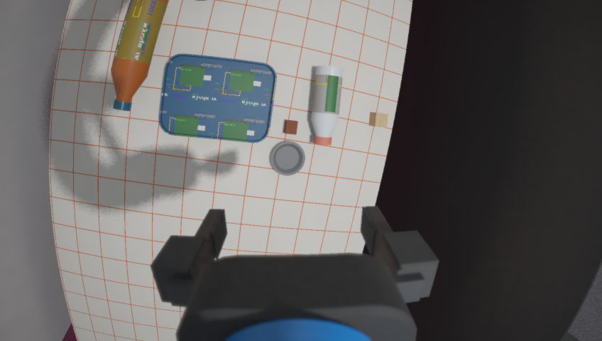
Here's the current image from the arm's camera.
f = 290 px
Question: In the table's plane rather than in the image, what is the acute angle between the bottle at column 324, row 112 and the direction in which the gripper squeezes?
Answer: About 84 degrees

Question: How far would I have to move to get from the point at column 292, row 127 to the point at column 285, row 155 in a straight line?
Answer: About 5 cm

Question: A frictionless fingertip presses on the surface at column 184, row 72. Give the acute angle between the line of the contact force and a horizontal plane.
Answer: About 90 degrees

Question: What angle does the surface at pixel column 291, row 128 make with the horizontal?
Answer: About 0 degrees

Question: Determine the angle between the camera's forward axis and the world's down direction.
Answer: About 19 degrees

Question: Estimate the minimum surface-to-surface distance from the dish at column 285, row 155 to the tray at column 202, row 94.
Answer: About 2 cm

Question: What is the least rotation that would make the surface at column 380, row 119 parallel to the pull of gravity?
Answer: About 90 degrees

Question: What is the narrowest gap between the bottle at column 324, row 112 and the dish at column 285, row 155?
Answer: About 2 cm

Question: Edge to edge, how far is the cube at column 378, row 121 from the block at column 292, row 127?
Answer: About 14 cm

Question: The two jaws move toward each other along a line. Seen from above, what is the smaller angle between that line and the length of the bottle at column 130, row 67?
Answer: About 75 degrees

